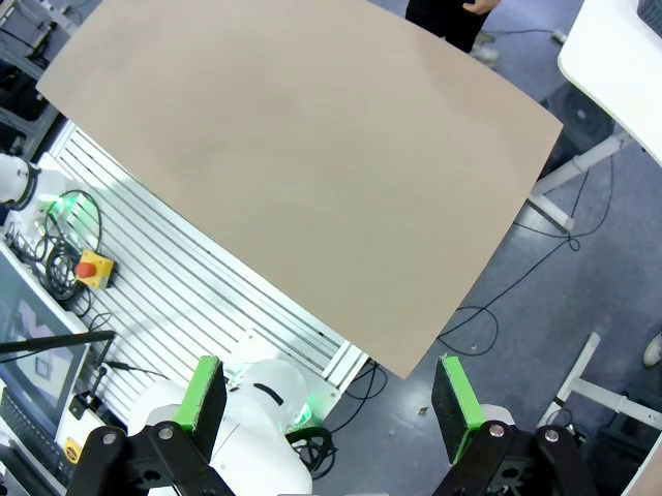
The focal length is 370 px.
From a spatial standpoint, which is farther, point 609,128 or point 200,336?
point 609,128

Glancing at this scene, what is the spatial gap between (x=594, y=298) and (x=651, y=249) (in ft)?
1.565

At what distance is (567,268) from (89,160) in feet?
6.061

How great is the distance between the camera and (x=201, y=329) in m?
0.781

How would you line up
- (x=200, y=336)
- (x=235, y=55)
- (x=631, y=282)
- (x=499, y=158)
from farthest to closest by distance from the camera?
(x=631, y=282) → (x=200, y=336) → (x=235, y=55) → (x=499, y=158)

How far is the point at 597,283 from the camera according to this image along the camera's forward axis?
4.727 feet

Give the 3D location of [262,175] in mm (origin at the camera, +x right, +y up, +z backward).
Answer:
(-127, 145, -658)

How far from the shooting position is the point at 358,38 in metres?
0.672

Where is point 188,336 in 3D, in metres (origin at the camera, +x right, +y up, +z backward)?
(-0.321, -0.180, -0.781)

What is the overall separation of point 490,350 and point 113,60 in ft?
5.481

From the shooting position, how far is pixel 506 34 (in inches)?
61.39

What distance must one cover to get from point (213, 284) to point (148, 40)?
605 millimetres

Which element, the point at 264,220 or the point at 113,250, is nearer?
the point at 264,220

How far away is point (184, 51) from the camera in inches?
27.49

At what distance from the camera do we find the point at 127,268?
0.806 m

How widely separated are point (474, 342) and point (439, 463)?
0.570 m

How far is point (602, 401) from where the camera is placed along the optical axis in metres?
1.074

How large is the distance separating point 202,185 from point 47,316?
1.849 ft

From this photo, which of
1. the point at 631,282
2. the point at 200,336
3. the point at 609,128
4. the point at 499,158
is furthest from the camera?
the point at 631,282

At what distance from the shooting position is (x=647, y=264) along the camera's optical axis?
141.9 cm

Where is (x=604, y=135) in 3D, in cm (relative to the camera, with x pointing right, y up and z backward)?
(99.7, 44.0, -106.9)

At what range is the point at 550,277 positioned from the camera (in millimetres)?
1465

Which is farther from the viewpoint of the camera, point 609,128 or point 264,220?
point 609,128
